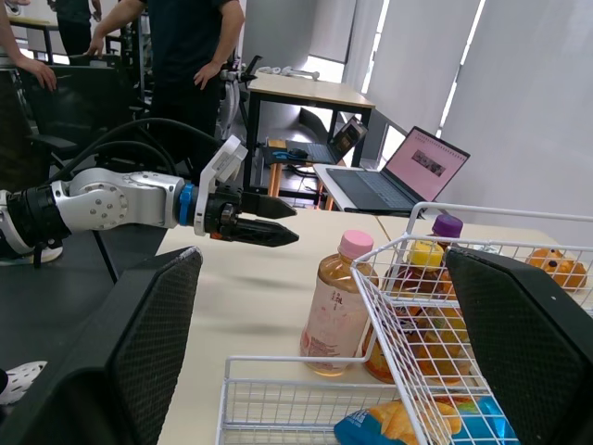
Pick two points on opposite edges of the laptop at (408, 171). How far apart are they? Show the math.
True span ≈ 38.5 cm
Endpoints: (350, 199), (456, 148)
Span in the image = √((456 - 350)² + (199 - 148)²) = 118 px
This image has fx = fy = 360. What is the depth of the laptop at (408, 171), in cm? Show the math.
Distance from the camera = focal length · true span / span in the image = 360 · 38.5 / 118 = 117.5 cm
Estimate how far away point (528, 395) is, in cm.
7.0
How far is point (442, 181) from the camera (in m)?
1.126
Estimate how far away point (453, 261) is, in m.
0.099
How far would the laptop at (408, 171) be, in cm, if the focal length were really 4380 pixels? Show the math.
Distance from the camera = focal length · true span / span in the image = 4380 · 38.5 / 118 = 1429.1 cm
